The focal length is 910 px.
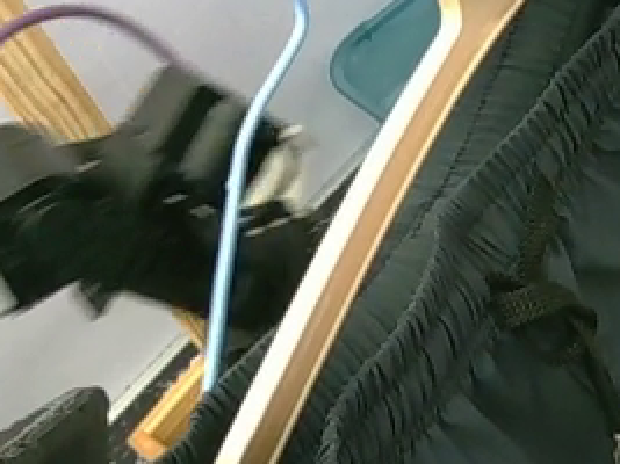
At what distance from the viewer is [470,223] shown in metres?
0.288

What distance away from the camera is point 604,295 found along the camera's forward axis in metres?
0.334

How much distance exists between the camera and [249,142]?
1.462 feet

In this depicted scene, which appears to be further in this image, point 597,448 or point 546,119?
point 597,448

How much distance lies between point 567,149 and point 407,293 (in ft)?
0.300

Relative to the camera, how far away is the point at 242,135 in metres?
0.446

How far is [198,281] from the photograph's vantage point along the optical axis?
1.580 feet

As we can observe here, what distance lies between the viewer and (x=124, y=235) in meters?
0.448

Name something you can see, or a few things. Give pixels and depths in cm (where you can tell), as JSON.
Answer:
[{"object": "wooden hanger", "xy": [405, 121]}, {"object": "dark shorts", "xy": [590, 423], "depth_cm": 32.6}]

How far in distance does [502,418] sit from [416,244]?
0.062 metres

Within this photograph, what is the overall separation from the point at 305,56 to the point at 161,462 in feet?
2.634

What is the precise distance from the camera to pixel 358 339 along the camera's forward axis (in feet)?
0.796

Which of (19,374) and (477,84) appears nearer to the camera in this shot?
(477,84)

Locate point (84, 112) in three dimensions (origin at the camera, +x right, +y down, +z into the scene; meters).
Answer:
(-0.150, -0.079, 0.626)

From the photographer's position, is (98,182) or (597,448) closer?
(597,448)

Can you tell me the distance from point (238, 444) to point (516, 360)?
11.2 centimetres

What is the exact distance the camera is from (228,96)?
46.5 centimetres

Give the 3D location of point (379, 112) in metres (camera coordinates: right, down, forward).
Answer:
(0.074, -0.124, 0.959)
